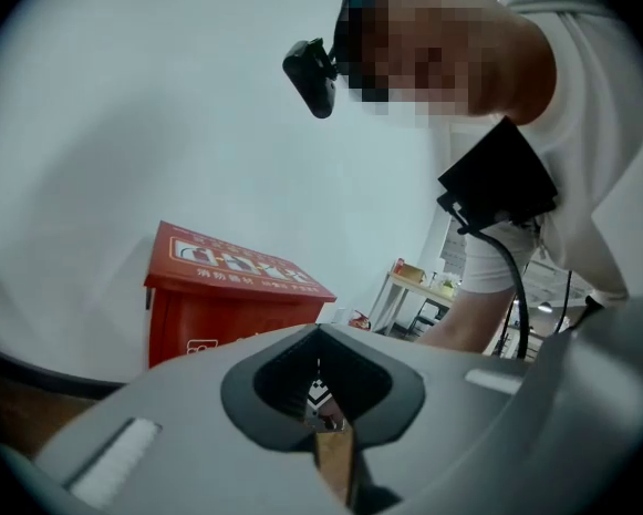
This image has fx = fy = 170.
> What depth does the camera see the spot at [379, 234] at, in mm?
Looks like 894 mm.
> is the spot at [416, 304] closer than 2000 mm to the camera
no
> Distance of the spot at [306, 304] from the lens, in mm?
296 mm from the camera.
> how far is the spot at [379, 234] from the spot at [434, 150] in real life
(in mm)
They're about 1112 mm apart.
